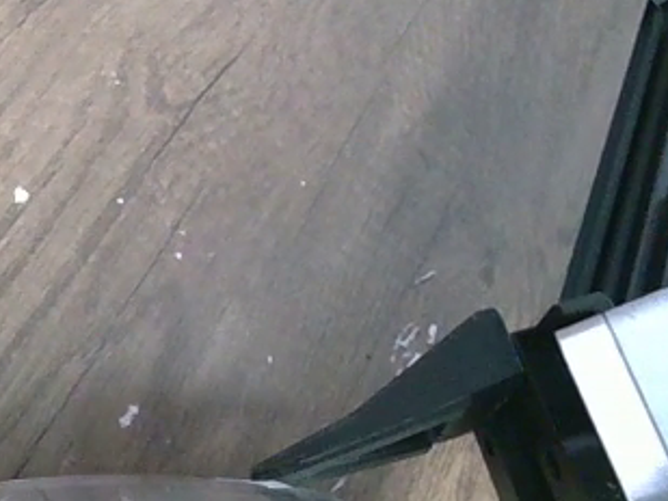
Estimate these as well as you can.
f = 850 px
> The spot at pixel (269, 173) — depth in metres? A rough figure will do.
around 0.33 m
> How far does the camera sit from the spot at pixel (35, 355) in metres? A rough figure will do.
around 0.25 m
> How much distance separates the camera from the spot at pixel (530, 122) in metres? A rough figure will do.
around 0.46 m
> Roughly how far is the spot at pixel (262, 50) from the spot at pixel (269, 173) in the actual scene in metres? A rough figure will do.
around 0.06 m
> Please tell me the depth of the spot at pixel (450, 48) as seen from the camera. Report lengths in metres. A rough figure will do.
around 0.44 m
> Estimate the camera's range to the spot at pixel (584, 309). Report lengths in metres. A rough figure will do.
around 0.22 m
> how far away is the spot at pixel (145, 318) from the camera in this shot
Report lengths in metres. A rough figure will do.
around 0.28 m
